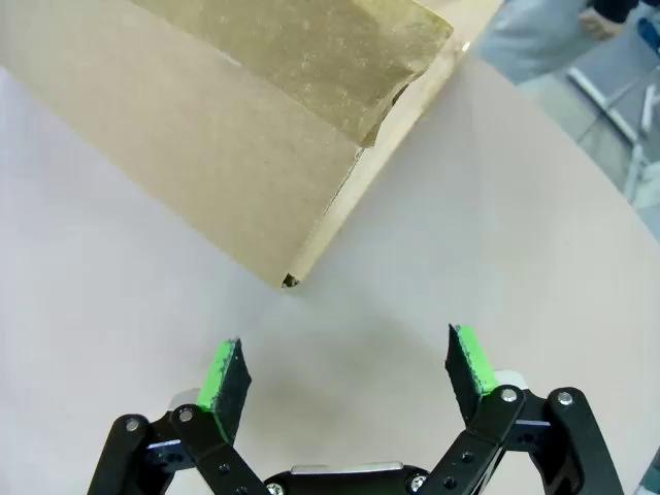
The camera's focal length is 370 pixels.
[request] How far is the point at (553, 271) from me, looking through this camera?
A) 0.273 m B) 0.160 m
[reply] A) 0.273 m
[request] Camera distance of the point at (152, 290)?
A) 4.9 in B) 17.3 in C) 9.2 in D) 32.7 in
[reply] C) 9.2 in
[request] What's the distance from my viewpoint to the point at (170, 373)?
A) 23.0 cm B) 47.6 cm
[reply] A) 23.0 cm
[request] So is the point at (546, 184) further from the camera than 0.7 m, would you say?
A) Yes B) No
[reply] B) No
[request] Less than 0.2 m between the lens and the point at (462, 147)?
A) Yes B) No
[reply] B) No
